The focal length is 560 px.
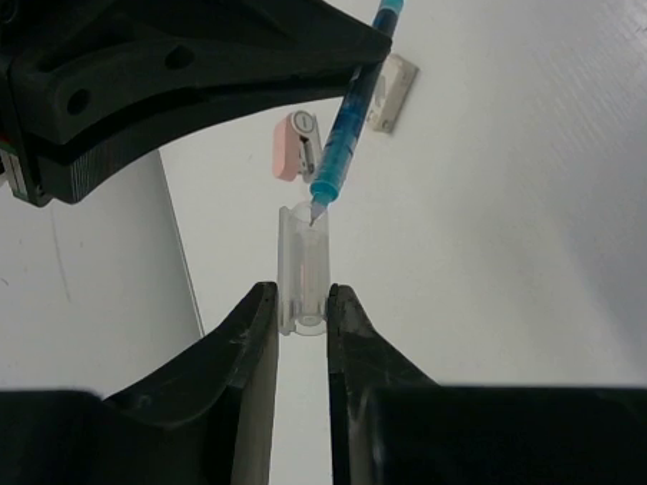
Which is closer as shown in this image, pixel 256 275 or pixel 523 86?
pixel 523 86

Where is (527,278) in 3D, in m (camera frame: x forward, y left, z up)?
(0.331, -0.121, -0.021)

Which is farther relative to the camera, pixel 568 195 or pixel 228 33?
pixel 568 195

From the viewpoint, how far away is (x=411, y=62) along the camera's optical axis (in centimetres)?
40.9

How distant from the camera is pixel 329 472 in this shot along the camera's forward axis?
48.7cm

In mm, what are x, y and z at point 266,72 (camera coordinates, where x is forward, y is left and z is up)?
(184, 19, 56)

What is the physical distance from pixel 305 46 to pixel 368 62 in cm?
2.5

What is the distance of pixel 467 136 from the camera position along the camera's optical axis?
1.207 feet

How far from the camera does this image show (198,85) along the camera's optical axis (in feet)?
0.575

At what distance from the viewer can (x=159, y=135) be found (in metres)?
0.182

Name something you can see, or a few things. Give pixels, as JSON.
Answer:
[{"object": "clear cap", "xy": [302, 268]}]

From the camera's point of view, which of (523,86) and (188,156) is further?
(188,156)

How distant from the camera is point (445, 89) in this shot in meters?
0.383

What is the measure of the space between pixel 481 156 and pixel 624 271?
0.114 meters

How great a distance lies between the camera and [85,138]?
0.163 m

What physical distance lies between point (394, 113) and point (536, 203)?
139 mm

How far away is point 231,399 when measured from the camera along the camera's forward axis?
0.253 ft

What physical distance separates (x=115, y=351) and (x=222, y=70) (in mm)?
613
